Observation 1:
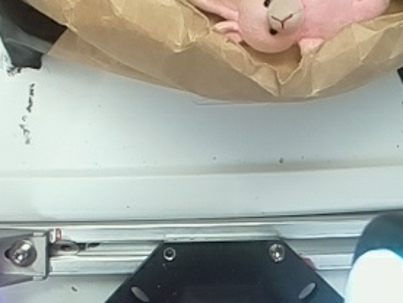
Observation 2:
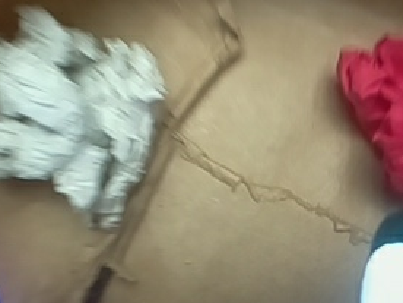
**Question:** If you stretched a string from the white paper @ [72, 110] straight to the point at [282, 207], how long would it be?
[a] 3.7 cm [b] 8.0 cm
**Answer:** [b] 8.0 cm

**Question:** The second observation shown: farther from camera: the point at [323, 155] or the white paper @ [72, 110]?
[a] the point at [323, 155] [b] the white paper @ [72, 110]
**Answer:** [a] the point at [323, 155]

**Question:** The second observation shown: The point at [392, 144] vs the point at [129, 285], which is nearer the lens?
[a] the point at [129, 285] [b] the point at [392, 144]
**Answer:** [b] the point at [392, 144]

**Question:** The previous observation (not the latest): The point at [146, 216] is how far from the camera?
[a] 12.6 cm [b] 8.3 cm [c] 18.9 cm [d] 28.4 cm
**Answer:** [d] 28.4 cm

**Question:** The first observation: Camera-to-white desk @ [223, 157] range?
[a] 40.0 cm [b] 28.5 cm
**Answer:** [b] 28.5 cm

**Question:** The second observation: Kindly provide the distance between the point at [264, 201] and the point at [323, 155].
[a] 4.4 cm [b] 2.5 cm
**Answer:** [b] 2.5 cm

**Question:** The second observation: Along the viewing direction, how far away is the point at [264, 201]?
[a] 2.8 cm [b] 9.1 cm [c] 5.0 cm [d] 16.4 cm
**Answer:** [d] 16.4 cm

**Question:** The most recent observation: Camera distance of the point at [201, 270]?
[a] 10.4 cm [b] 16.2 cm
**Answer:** [b] 16.2 cm

